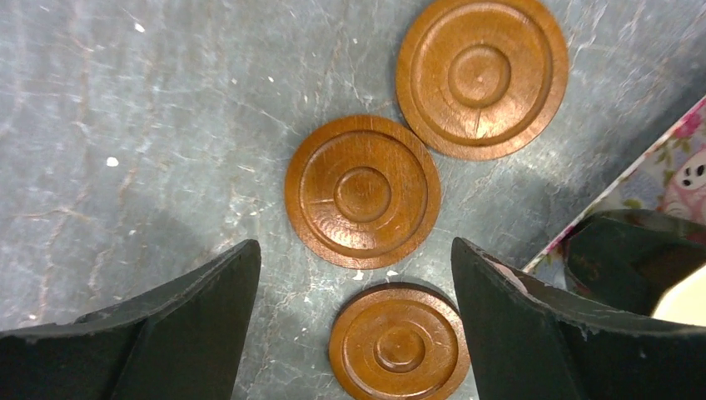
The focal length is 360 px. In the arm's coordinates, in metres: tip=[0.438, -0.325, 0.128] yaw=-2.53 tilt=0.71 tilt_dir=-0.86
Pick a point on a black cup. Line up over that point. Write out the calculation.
Black cup: pixel (641, 258)
Spot straight below the gripper: (368, 199)
Offset right in the image ≈ 0.139 m
Offset up in the image ≈ -0.017 m
Image right, in the arm's axes = (cos(yaw), sin(yaw)) = (cos(-2.53), sin(-2.53)) = (-0.819, -0.574)
Image up, in the arm's axes = (-sin(yaw), cos(yaw)) = (0.574, -0.819)
Move = offset right * image right + offset up * image up = 0.139 * (-0.819, -0.574) + (-0.017) * (0.574, -0.819) = (-0.124, -0.066) m
New position = tip + move = (0.438, -0.325) + (-0.124, -0.066) = (0.314, -0.391) m
Length of the move = sqrt((-0.124)^2 + (-0.066)^2) = 0.140 m
Lined up before moving (within 0.02 m)? 0.140 >= 0.02, so no
